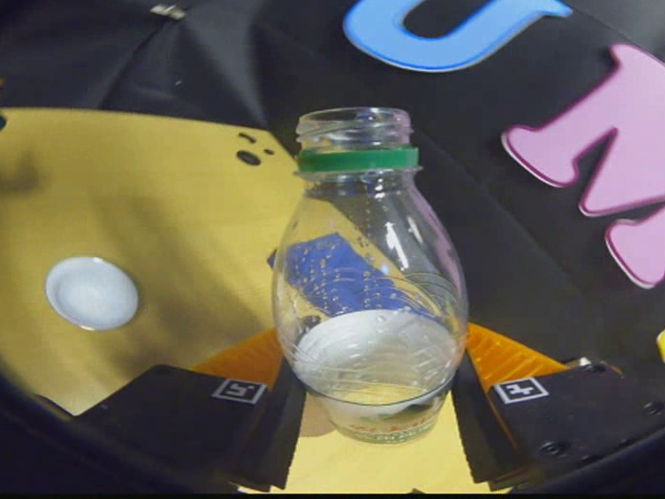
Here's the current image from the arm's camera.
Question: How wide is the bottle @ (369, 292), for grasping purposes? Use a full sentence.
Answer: The bottle @ (369, 292) is approximately 60 millimeters in width.

